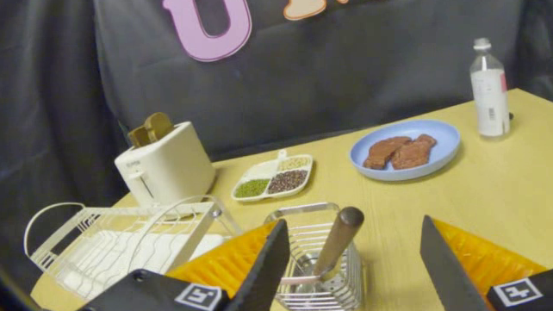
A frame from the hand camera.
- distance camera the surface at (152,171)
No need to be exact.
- It's roughly 0.49 m from the lens.
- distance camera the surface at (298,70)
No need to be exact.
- It's roughly 0.75 m from the lens.
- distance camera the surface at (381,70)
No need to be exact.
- It's roughly 0.68 m from the lens.
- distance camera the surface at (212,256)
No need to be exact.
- It's roughly 0.12 m from the lens.
